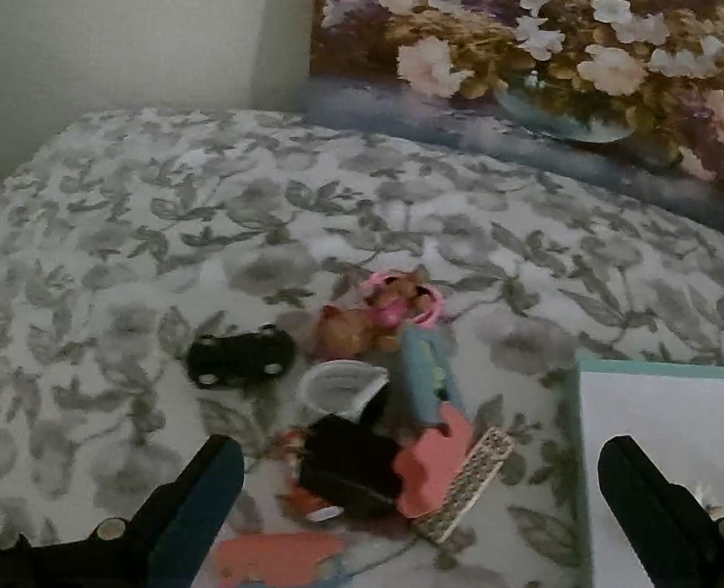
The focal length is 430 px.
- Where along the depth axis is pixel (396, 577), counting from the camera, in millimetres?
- ~197 mm
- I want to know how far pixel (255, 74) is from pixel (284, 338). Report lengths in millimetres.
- ~472 mm
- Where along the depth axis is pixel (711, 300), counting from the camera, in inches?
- ~12.8 in
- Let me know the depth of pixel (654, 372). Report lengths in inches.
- ~10.0 in
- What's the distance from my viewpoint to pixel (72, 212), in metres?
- ~0.425 m
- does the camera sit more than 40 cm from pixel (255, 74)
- yes
